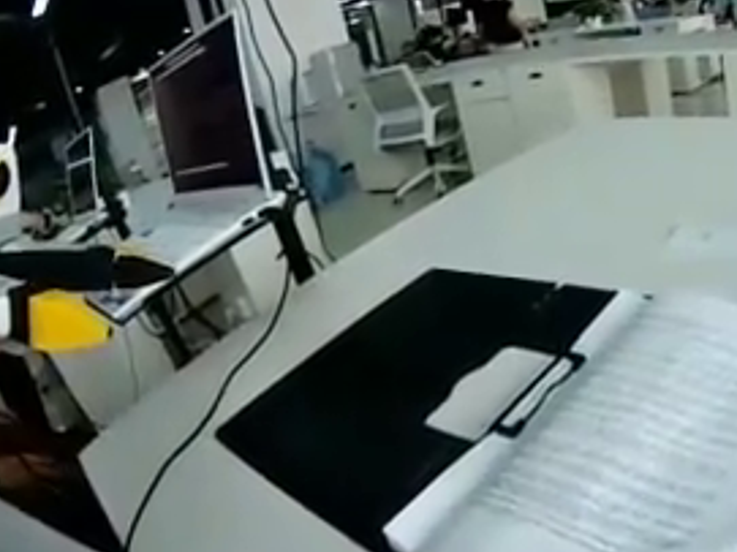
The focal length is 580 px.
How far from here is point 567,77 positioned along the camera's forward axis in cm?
251.5

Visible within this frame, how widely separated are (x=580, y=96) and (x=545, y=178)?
1.990 metres

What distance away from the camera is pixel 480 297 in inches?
22.50

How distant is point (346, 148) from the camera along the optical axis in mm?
4059

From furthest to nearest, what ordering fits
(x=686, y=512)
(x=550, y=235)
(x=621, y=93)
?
(x=621, y=93) > (x=550, y=235) > (x=686, y=512)

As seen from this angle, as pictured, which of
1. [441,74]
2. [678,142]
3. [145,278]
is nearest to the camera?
[145,278]

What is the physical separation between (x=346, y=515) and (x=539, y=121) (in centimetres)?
265.7

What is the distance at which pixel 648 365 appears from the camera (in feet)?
1.171

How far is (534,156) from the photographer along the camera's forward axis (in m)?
1.028

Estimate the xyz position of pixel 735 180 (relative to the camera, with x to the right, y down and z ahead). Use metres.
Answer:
(0.475, -0.142, 0.645)

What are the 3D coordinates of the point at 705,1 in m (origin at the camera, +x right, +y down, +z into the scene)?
(2.885, -2.721, 4.271)

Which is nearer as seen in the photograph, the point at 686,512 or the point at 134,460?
the point at 686,512

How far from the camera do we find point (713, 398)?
1.014ft

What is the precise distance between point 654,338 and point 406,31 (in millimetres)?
5533

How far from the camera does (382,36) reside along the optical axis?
5.319 metres

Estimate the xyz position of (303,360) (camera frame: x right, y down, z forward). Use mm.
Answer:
(-69, 84, 586)

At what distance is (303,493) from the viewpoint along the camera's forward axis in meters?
0.397

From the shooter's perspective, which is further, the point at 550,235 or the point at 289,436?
the point at 550,235

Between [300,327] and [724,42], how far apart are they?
257.5 cm

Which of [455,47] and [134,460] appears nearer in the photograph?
[134,460]

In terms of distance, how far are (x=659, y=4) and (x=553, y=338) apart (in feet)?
17.738

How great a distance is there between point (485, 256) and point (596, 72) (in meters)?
2.468

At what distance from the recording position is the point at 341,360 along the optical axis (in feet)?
1.823
